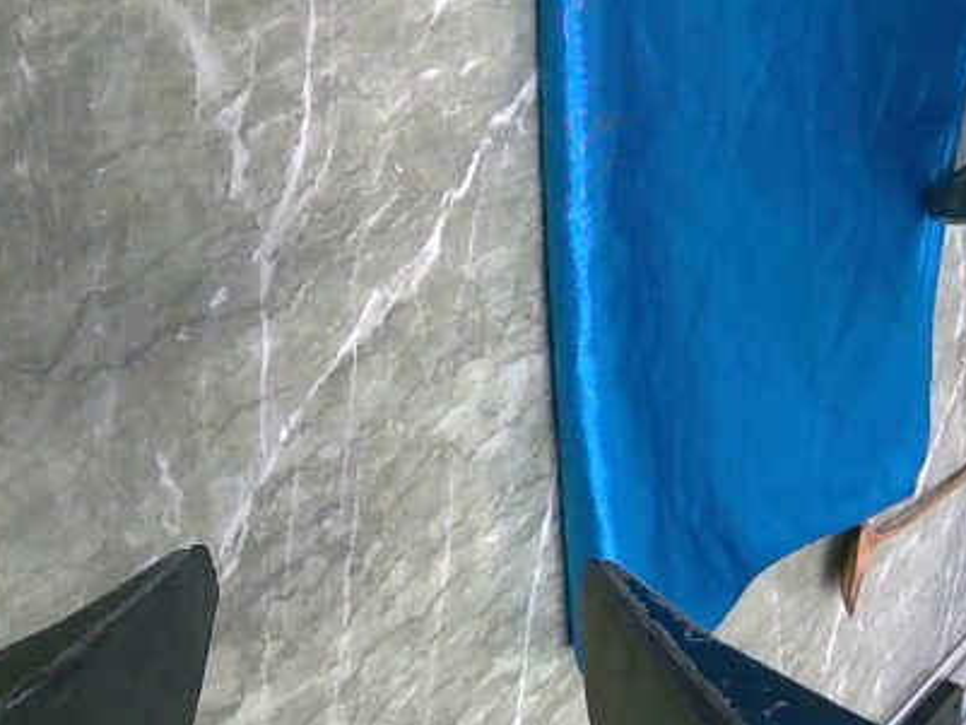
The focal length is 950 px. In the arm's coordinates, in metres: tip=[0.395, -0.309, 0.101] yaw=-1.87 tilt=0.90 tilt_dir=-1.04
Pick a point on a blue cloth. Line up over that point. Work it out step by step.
Blue cloth: pixel (762, 46)
Where the gripper would land: (166, 464)
Gap right in the picture ≈ 0.202 m
Gap up in the picture ≈ 0.106 m
Picture right, in the arm's axes = (cos(yaw), sin(yaw)) = (cos(-1.87), sin(-1.87)) = (-0.295, -0.956)
Picture up, in the arm's axes = (-sin(yaw), cos(yaw)) = (0.956, -0.295)
Move = gap right × picture right + gap up × picture up = 0.202 × (-0.295, -0.956) + 0.106 × (0.956, -0.295) = (0.042, -0.224) m
Goal = tip + move = (0.395, -0.309) + (0.042, -0.224) = (0.437, -0.533) m
Length of the move = √(0.042² + (-0.224)²) = 0.228 m
Lined up before moving (within 0.02 m)? 0.228 ≥ 0.02, so no
